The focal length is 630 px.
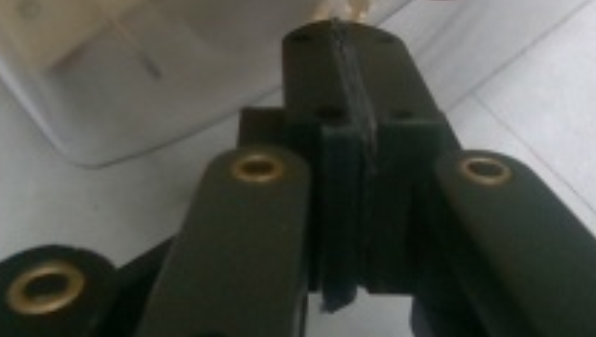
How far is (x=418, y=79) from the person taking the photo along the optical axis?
0.315ft

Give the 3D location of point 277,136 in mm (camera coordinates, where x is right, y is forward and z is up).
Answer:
(-3, 92, 5)

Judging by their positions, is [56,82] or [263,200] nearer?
[263,200]

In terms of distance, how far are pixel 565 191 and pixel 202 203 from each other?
0.294 ft

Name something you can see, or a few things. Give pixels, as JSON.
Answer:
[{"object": "clear bottom drawer", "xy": [116, 7]}]

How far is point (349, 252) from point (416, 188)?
0.013 meters

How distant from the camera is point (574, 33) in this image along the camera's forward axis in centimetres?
14.8

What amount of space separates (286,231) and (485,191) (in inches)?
0.98

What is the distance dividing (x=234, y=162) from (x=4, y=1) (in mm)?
81

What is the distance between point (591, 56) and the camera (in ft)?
0.477

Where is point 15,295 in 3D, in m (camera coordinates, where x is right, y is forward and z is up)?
(-0.028, 0.062, -0.013)

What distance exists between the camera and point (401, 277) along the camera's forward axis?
0.292 feet

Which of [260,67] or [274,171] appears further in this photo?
[260,67]

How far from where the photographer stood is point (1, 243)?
0.412ft

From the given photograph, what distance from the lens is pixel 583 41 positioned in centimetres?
14.7

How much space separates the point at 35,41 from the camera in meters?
0.130

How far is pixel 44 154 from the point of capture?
0.438 feet

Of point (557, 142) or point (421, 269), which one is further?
point (557, 142)
